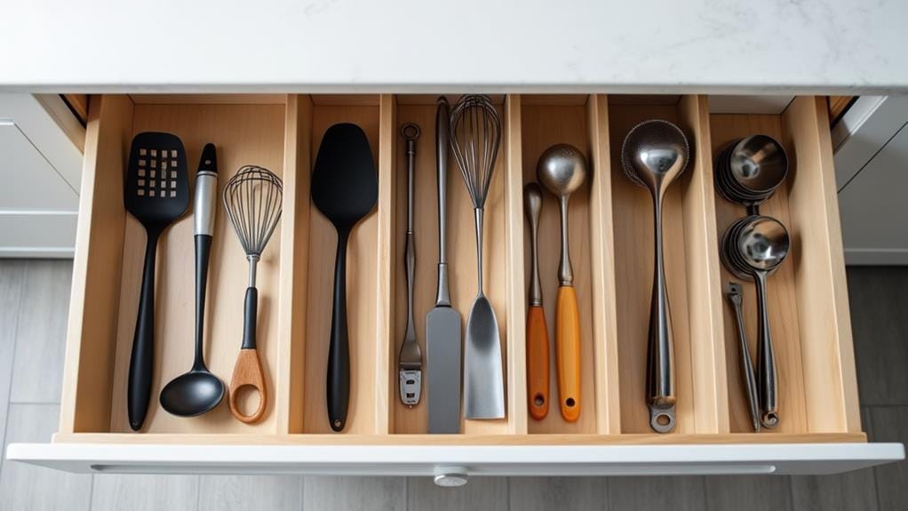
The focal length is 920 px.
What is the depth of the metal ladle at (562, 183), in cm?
122.3
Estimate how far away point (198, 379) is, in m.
1.206
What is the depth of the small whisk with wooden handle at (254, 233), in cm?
125.8
